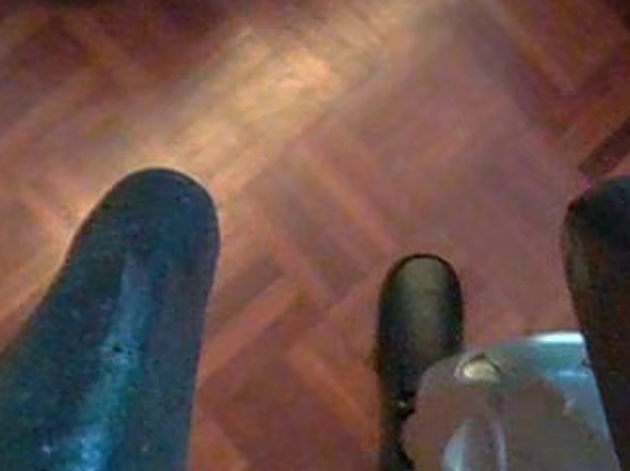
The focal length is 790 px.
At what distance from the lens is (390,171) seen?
0.667 metres

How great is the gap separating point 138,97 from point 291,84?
0.132 meters

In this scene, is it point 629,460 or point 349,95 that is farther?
point 349,95

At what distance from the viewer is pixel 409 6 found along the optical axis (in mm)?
675

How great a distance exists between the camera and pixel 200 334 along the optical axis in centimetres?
9.1

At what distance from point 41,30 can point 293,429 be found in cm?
40.4

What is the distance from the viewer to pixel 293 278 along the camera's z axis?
0.661m

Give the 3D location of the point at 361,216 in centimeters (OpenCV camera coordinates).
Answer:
(3.9, -1.7, 66.4)

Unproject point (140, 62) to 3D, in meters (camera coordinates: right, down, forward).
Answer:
(-0.152, -0.150, 0.671)

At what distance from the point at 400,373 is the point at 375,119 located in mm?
214

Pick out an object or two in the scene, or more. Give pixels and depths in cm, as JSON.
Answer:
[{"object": "parquet floor", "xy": [349, 59], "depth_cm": 67.3}]

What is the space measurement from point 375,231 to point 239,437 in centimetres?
20.2

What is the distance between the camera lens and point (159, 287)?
2.98 inches

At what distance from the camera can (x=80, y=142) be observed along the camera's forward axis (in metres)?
0.668

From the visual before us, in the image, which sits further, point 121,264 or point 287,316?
point 287,316

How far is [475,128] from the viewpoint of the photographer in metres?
0.670

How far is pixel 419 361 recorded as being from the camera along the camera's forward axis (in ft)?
2.003

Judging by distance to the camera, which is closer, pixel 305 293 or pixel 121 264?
pixel 121 264
